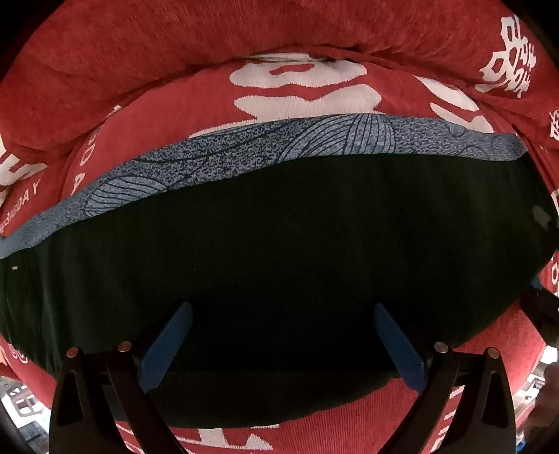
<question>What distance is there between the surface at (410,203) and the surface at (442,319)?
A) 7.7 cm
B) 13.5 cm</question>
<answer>A)</answer>
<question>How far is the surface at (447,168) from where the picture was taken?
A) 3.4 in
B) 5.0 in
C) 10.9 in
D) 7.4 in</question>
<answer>B)</answer>
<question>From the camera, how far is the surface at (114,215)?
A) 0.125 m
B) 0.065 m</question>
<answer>A)</answer>
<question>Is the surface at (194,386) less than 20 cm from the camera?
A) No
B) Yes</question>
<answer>B)</answer>
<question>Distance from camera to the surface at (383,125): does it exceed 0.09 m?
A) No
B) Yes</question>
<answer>B)</answer>
